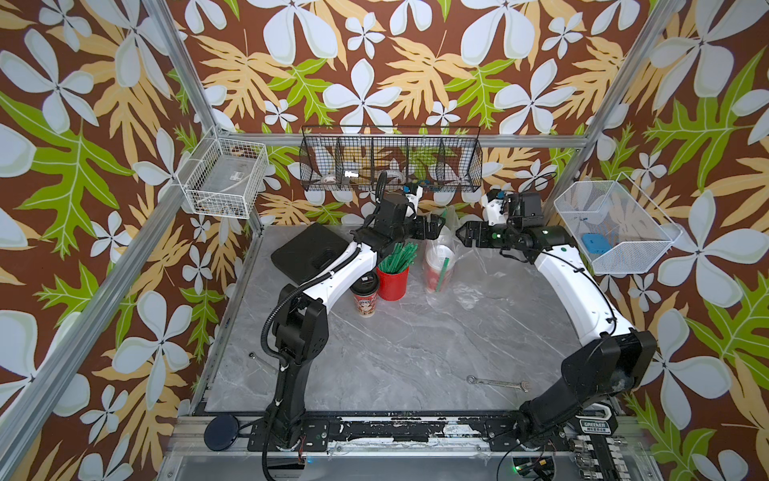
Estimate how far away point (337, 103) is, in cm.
87.4
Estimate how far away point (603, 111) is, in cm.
87.3
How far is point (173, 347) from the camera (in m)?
0.77
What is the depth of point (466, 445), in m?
0.75
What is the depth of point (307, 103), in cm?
87.6
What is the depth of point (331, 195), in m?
1.15
